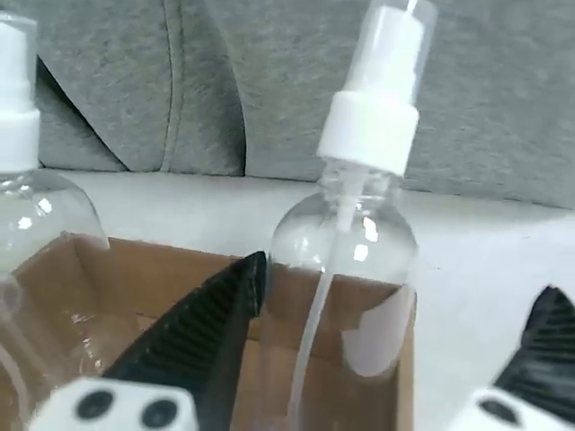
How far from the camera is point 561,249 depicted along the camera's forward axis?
10.25 inches

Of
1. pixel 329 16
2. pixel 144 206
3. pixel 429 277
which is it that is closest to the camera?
pixel 329 16

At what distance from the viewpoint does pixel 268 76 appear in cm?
21.7

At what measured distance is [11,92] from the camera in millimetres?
111

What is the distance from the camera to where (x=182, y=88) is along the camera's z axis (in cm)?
24.8

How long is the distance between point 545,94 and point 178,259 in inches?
7.83

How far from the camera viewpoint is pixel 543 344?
9.2cm

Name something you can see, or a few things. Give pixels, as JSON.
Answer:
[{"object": "clear bottle", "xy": [359, 260]}]

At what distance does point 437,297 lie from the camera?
9.01 inches

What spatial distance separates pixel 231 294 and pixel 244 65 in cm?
14.2

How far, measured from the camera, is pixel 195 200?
324 millimetres

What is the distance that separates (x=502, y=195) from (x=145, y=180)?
0.279 m

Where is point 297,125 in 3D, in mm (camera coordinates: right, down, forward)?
(1, -55, 248)

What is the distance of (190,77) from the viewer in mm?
240

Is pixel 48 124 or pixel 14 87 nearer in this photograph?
pixel 14 87

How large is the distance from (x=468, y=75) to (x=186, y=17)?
0.470 feet

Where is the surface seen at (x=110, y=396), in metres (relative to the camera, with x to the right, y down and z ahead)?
(-0.034, 0.033, 0.074)

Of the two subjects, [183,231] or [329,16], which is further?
[183,231]
